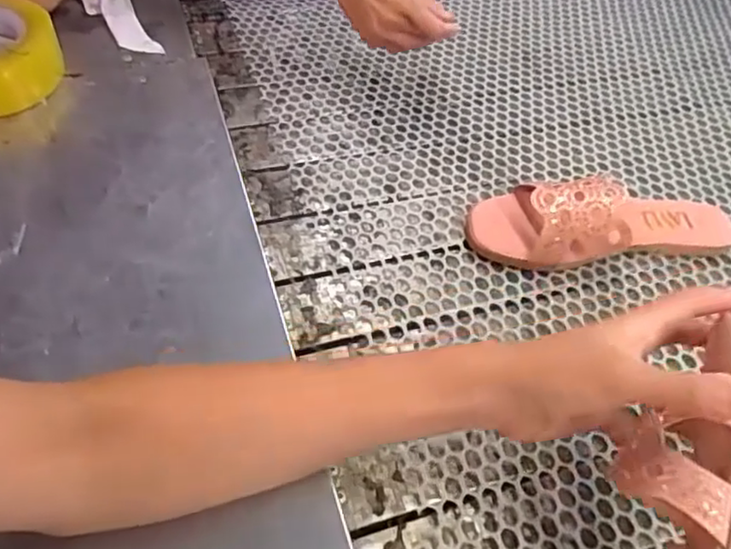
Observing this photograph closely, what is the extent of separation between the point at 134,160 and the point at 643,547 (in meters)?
0.479

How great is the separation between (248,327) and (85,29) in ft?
1.356

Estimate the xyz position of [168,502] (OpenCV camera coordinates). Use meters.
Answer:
(-0.104, 0.120, 0.332)

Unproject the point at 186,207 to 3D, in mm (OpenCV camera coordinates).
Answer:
(-147, -55, 503)

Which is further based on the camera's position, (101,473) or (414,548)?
(414,548)

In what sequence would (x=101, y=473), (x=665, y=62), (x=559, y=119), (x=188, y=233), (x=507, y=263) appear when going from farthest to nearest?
1. (x=665, y=62)
2. (x=559, y=119)
3. (x=507, y=263)
4. (x=188, y=233)
5. (x=101, y=473)

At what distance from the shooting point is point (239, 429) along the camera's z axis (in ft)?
1.108

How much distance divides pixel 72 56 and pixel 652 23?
724 millimetres

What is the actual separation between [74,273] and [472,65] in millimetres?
498

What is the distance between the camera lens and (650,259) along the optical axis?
57.7 centimetres

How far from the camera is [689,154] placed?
68.8 cm

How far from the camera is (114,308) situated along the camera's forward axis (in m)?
0.443

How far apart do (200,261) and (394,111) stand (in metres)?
0.297

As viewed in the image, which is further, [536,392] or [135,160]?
[135,160]

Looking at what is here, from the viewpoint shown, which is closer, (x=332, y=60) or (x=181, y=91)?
(x=181, y=91)

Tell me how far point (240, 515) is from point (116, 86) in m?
0.423

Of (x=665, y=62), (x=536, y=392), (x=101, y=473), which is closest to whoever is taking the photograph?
(x=101, y=473)

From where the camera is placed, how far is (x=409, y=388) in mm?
364

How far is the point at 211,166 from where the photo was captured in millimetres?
539

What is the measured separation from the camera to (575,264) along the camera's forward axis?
0.554 meters

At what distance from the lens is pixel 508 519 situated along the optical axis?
0.421 meters

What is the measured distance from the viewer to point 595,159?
0.661m

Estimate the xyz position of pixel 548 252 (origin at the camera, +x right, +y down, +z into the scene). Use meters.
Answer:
(0.154, -0.019, 0.534)
